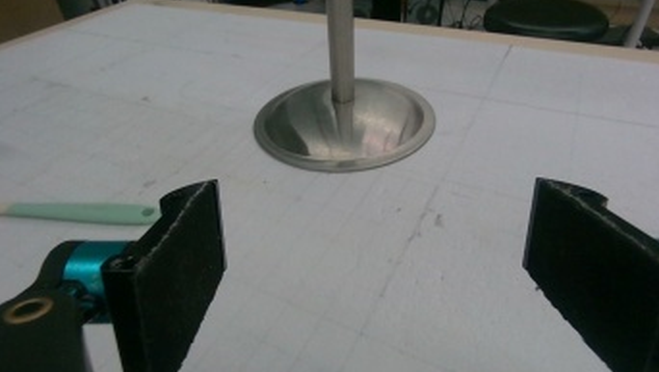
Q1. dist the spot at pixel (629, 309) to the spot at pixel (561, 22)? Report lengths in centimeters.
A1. 122.2 centimeters

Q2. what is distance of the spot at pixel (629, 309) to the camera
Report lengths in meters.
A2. 0.069 meters

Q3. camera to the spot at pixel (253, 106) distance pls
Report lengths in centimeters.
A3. 37.8 centimeters

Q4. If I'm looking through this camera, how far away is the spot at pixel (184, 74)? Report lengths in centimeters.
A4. 44.5 centimeters

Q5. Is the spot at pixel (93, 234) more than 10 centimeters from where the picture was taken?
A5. yes

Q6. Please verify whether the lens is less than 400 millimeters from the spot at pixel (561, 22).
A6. no

